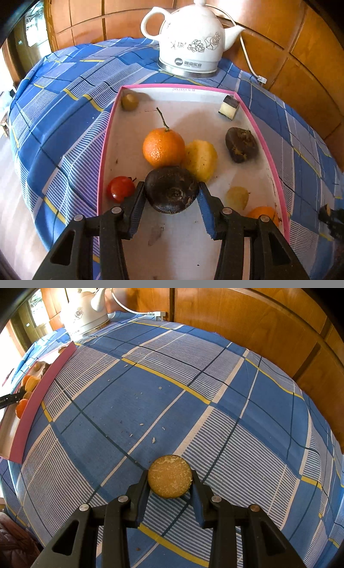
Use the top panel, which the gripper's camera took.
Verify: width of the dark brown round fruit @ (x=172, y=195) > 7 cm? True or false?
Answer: false
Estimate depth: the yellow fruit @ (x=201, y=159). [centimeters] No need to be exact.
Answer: 12 cm
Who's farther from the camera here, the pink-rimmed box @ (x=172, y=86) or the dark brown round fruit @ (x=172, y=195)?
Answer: the pink-rimmed box
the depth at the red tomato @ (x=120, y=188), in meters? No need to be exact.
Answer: 0.10 m
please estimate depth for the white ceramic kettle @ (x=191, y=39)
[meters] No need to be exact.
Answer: 0.18 m
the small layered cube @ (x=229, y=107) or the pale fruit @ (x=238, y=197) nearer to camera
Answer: the pale fruit
